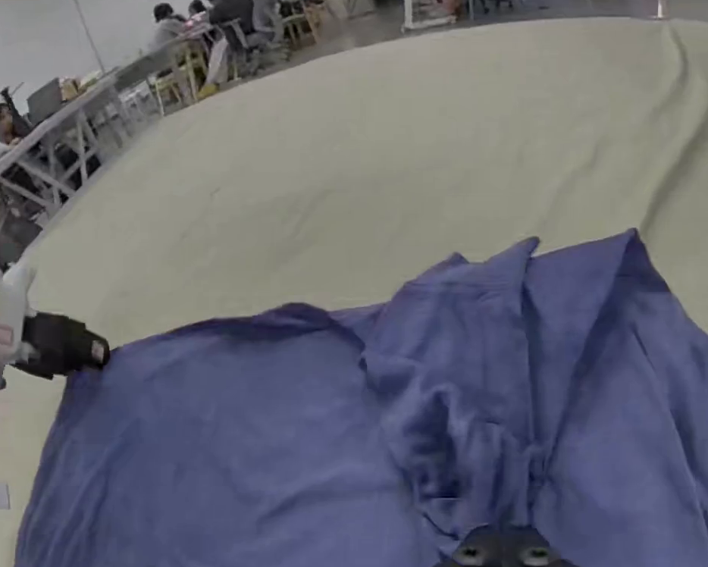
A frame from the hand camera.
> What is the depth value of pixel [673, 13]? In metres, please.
I'd say 3.020m.
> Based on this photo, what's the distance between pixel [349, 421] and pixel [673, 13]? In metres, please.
Approximately 5.039m.
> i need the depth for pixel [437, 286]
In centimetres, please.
Depth: 28.1cm.
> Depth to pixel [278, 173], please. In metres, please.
Maybe 0.586m.
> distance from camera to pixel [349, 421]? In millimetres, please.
I'd say 258mm.
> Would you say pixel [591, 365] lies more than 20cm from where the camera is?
No.
